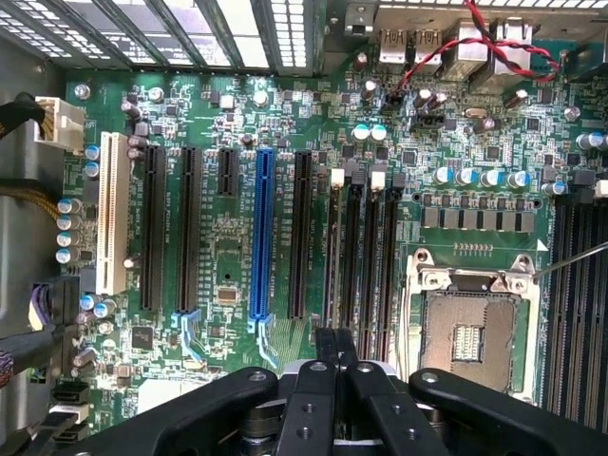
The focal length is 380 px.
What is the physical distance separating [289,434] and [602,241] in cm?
21.4

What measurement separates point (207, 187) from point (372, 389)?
148mm

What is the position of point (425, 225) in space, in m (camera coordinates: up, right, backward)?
(0.004, 0.066, -0.203)

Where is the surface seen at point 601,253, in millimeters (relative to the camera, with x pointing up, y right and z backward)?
(-11, 164, -204)

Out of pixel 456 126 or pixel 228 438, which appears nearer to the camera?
pixel 228 438

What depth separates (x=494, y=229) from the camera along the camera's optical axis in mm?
200

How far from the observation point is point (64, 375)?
0.212 meters

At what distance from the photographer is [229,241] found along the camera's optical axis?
0.688 ft

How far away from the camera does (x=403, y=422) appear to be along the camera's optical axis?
7.9 centimetres

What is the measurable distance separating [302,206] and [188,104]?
8.6cm

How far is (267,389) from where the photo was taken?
9.9cm

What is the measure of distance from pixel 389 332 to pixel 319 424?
0.444 ft

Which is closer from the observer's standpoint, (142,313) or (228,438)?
(228,438)

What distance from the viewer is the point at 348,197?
0.204 m

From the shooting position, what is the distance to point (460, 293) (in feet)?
0.672

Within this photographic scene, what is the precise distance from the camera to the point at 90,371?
0.212 metres

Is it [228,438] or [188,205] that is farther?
[188,205]

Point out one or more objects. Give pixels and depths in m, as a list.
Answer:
- empty processor socket (471, 328): 0.206 m
- green motherboard (237, 246): 0.210 m
